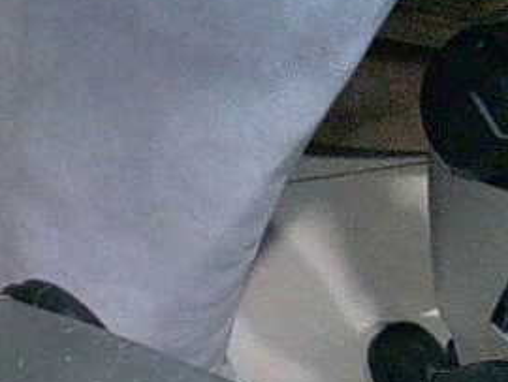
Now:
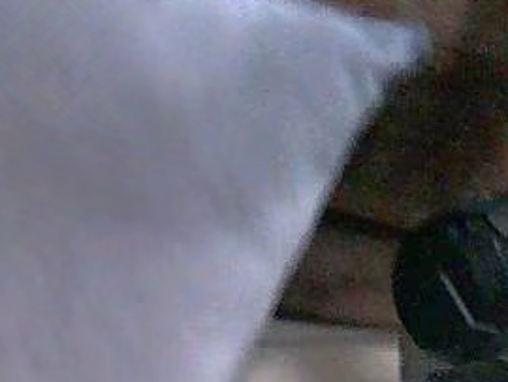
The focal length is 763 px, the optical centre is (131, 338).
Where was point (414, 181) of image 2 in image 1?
out of view
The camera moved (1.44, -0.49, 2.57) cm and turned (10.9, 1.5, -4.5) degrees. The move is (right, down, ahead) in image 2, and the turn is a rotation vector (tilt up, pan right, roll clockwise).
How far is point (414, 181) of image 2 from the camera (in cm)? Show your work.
Same point in image 1: out of view, so can't triangulate
Depth ≈ 49.7 cm
